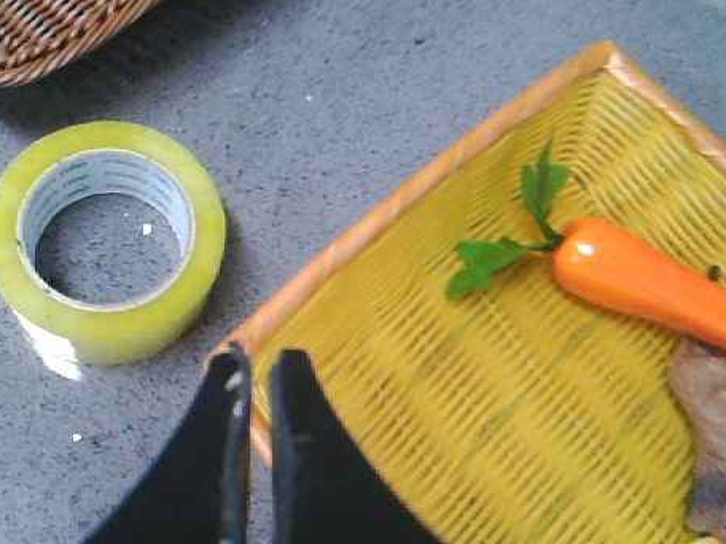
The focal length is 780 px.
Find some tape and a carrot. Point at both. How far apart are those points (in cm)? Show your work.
Tape: at (81, 161), depth ~ 37.8 cm
Carrot: at (602, 261), depth ~ 39.1 cm
Offset in the image plane ~ 26.2 cm
Depth offset = 39.1 - 37.8 = 1.3 cm
Total distance = sqrt(offset in the image plane**2 + depth offset**2) = sqrt(26.2**2 + 1.3**2) = 26.2 cm
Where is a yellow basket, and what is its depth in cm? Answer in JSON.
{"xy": [513, 411], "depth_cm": 39.3}
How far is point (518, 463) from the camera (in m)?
0.382
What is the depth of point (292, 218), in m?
0.427
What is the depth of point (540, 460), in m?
0.385
